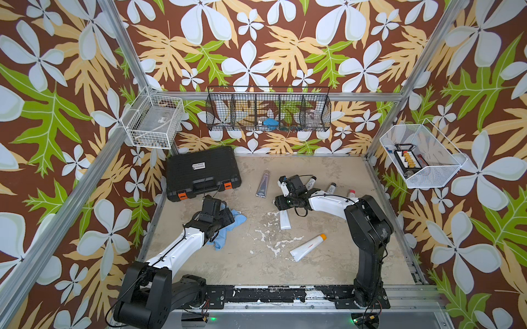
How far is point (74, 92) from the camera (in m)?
0.584
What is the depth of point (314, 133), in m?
1.155
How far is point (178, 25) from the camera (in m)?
0.746
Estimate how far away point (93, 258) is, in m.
0.645
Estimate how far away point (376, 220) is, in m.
0.546
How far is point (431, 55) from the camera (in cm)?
80.1
